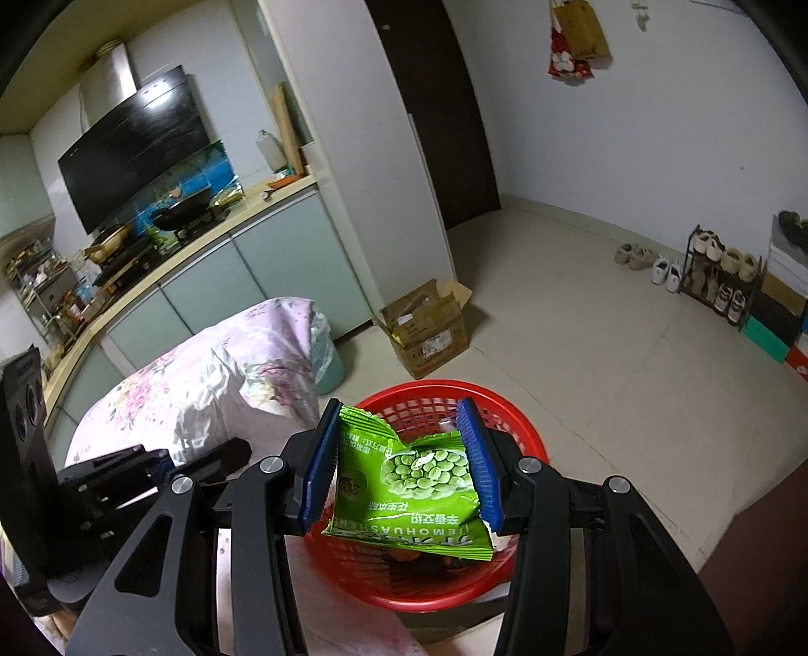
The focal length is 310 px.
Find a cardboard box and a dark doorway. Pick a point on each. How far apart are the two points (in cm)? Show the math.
Cardboard box: pixel (424, 326), depth ≈ 107.5 cm
Dark doorway: pixel (453, 110), depth ≈ 167.9 cm
Offset in the image plane ≈ 149.0 cm
Depth offset = 167.9 − 107.5 = 60.4 cm
Straight-line distance = √(offset in the image plane² + depth offset²) = √(149.0² + 60.4²) = 160.8 cm
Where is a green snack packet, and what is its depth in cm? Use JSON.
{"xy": [402, 495], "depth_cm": 9.1}
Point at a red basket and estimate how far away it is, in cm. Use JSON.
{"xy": [413, 408], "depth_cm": 30.1}
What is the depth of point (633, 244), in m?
1.251
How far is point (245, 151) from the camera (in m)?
1.272
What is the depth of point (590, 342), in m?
1.035
